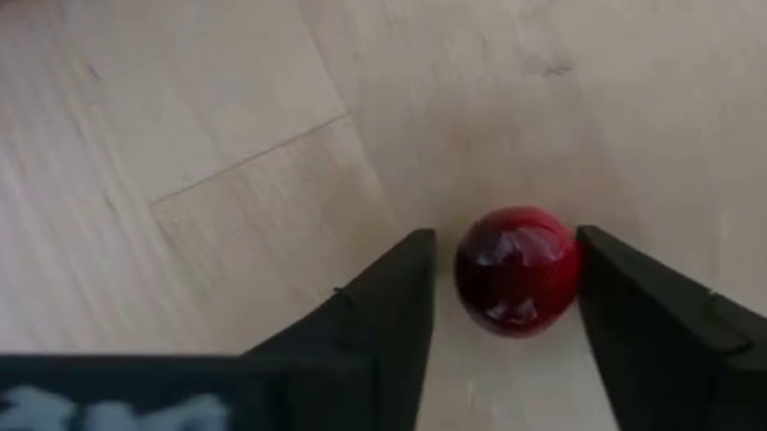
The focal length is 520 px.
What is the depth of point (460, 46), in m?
0.104
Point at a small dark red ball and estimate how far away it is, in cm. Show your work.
Location: (514, 269)
Endpoints: (477, 317), (558, 220)
Size in pixels = sqrt((558 - 477)**2 + (317 - 220)**2) = 126 px
Real size ~ 2.2 cm
Distance from the camera = focal length * real size / size in pixels = 520 * 2.2 / 126 = 9.1 cm
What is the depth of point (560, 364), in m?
0.107
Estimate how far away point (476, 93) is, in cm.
10.5
